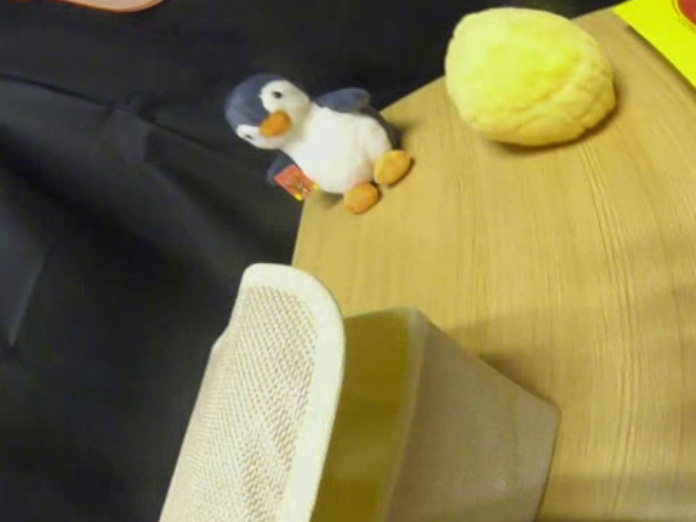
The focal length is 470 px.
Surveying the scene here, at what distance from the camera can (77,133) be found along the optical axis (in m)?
0.800

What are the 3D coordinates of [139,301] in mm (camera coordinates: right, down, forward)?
(-380, 75, 798)

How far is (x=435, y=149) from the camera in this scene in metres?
0.537

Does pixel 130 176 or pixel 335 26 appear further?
pixel 130 176

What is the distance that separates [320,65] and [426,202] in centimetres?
39.1

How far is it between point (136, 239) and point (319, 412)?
830mm

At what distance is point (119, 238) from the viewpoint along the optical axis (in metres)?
0.819

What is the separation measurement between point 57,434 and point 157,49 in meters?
0.810

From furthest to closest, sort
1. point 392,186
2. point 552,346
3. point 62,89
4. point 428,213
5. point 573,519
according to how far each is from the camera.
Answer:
point 62,89 > point 392,186 > point 428,213 > point 552,346 > point 573,519

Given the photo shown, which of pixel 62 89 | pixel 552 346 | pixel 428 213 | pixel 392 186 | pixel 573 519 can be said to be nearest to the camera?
pixel 573 519

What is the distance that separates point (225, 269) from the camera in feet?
3.042

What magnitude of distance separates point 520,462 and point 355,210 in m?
0.414

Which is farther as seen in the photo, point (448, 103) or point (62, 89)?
point (62, 89)

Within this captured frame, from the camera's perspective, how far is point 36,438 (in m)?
0.597

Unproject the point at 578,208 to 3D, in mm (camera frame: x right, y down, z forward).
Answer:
(193, -61, 356)

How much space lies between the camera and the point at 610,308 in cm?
29.5

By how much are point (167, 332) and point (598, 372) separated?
73.8cm

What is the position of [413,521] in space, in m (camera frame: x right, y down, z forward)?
(0.033, 0.114, 0.160)

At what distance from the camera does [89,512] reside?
59.9 centimetres

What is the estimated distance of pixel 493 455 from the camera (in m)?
0.209

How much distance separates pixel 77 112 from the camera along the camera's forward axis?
0.806 metres

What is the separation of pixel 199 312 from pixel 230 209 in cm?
25.6

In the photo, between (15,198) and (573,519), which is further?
(15,198)
